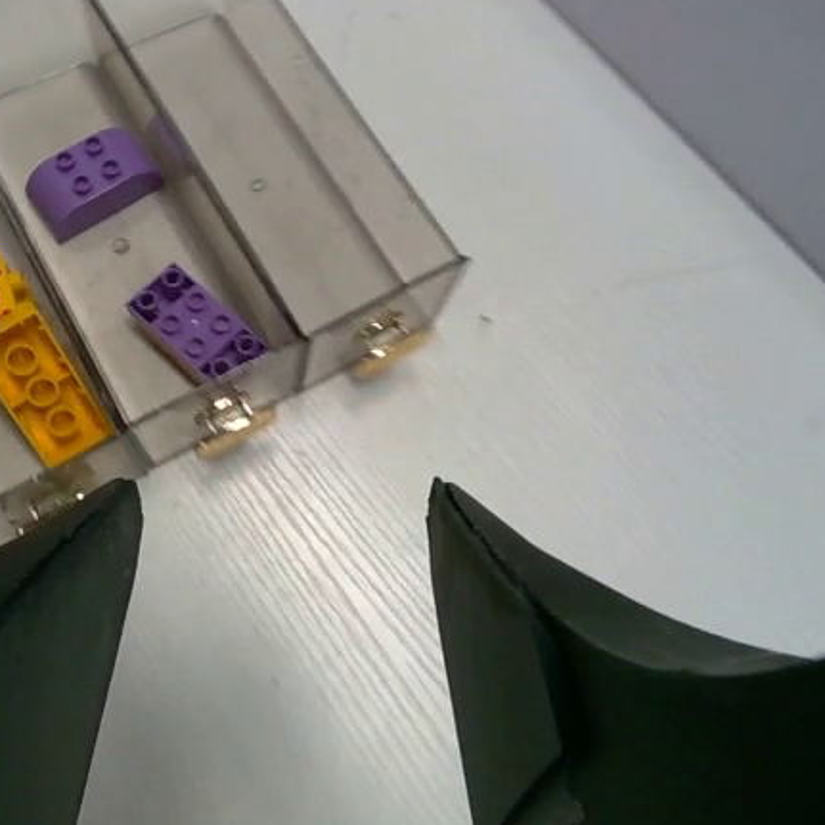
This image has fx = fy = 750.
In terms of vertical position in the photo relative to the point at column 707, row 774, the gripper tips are further up.
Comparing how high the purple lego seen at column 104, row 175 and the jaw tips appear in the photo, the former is higher.
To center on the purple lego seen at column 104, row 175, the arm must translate left.
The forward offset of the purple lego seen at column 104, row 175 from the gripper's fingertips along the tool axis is 0.238 metres.
